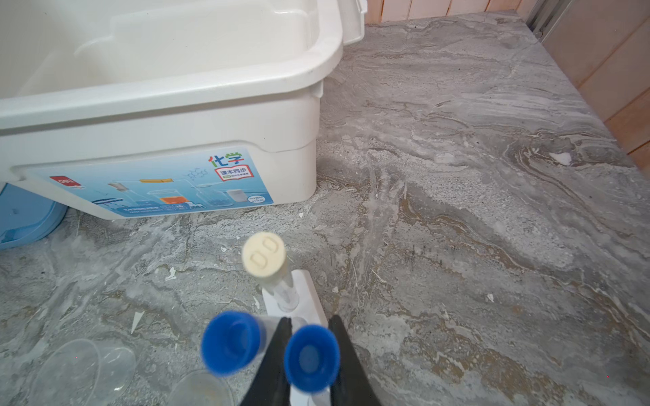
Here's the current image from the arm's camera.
Which lies at the greater depth: the spot at pixel x=148, y=85 or the spot at pixel x=148, y=264?
the spot at pixel x=148, y=264
Guess how far the spot at pixel x=301, y=158 is from the lens. A rough figure will do.
19 cm
Give the depth of the spot at pixel x=129, y=320 relative to the camera. A rough figure will do.
23 cm
Find the real distance, not the image one, between the spot at pixel x=148, y=264 and the spot at pixel x=571, y=20. A rough figure will do.
72 cm
